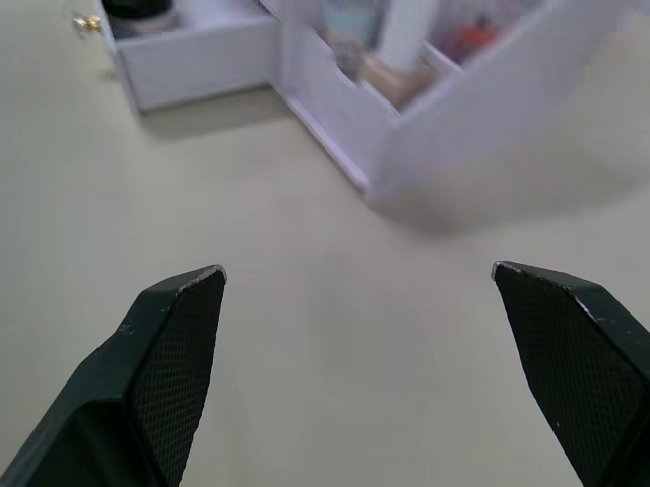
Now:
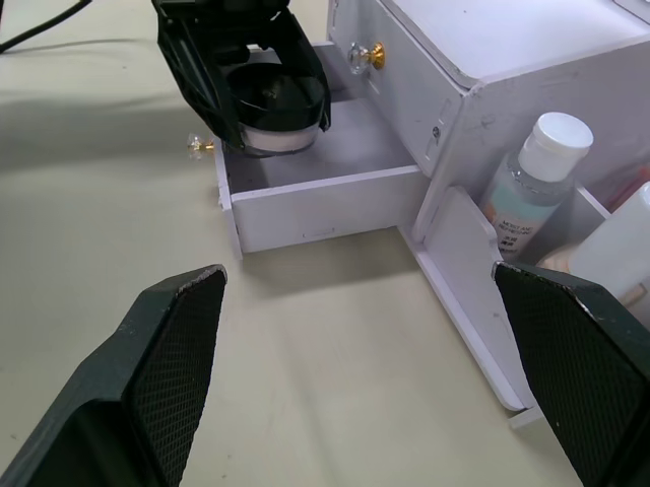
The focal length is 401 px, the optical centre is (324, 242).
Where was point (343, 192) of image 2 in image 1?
[214, 40]
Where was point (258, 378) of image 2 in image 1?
[165, 193]
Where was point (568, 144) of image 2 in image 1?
out of view
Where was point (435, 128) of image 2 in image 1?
out of view
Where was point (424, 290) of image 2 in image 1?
[297, 127]
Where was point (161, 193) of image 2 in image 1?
[57, 77]
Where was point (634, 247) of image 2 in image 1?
[407, 21]
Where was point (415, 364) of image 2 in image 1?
[293, 173]
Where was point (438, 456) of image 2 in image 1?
[313, 224]
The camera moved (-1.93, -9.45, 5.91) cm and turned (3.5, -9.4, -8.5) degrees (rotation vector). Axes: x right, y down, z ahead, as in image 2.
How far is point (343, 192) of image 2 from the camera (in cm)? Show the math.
Same point in image 1: (214, 40)
Lens distortion: small
Without the rotation = (214, 40) rotated by (-3.5, 9.4, 8.5) degrees = (311, 66)
Disparity in y = 66 - 192 = -126 px
Pixels from centre = 66 - 242 = -176 px
Depth = (focal length × move down - pixels from centre × move ahead) / disparity = (401 × (-9.45) - (-176) × 5.91) / (-126) = (-3789.45 - (-1040.16)) / (-126) = -2749.29 / (-126) = 21.8 cm
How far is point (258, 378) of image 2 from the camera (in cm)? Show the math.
Same point in image 1: (165, 193)
Lens distortion: small
Without the rotation = (165, 193) rotated by (-3.5, 9.4, 8.5) degrees = (244, 202)
Disparity in y = 202 - 378 = -176 px
Pixels from centre = 202 - 242 = -40 px
Depth = (focal length × move down - pixels from centre × move ahead) / disparity = (401 × (-9.45) - (-40) × 5.91) / (-176) = (-3789.45 - (-236.4)) / (-176) = -3553.05 / (-176) = 20.2 cm
